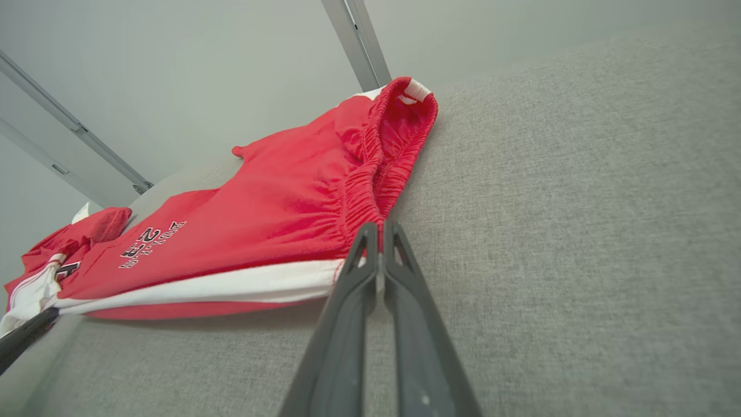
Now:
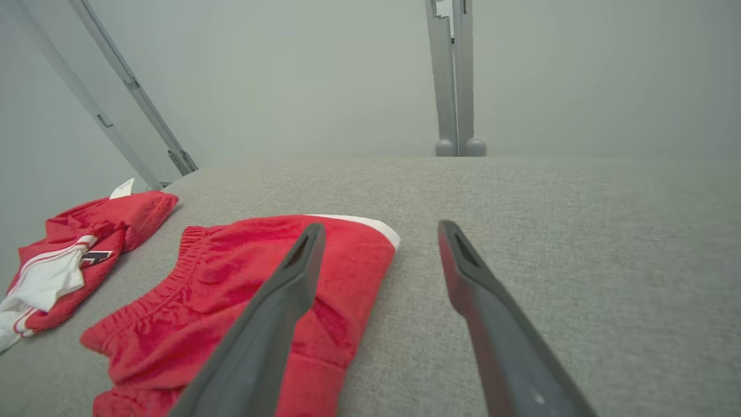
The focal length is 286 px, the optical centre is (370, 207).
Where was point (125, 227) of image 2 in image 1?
[87, 241]
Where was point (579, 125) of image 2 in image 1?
[481, 64]
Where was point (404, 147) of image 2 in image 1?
hidden
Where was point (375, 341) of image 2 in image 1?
hidden
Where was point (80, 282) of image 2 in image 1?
[58, 290]
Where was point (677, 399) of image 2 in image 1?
[457, 220]
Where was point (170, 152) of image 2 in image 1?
[135, 186]
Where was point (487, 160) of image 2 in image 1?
hidden
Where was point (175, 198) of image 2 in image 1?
[128, 209]
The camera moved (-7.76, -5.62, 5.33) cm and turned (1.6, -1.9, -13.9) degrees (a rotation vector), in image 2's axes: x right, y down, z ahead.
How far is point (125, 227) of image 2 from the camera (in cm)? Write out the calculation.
In image 1: (87, 241)
Lens distortion: too large to triangulate
Depth: about 31.8 cm
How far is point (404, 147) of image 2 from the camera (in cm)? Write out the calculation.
In image 1: hidden, so can't triangulate
Depth: about 67.4 cm
